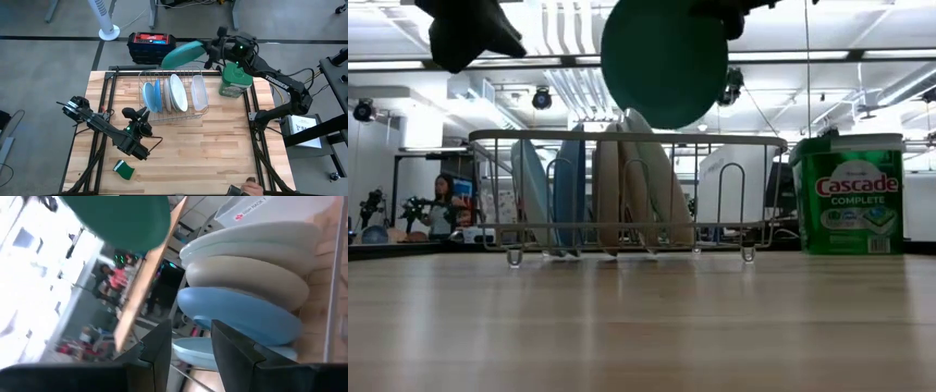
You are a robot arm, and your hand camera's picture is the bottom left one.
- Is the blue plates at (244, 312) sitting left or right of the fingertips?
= right
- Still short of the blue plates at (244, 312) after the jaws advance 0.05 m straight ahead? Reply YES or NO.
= YES
